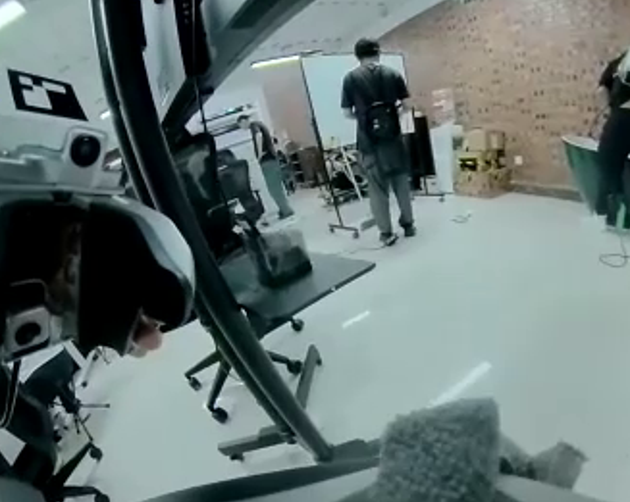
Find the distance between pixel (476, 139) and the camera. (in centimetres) 296.0 centimetres
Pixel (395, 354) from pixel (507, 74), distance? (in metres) 3.295 metres
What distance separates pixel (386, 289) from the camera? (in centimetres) 175.8 centimetres
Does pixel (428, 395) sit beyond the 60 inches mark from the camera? no
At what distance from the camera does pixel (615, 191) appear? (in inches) 55.3 inches
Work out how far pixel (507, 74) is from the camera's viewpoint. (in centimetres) 261.4 centimetres
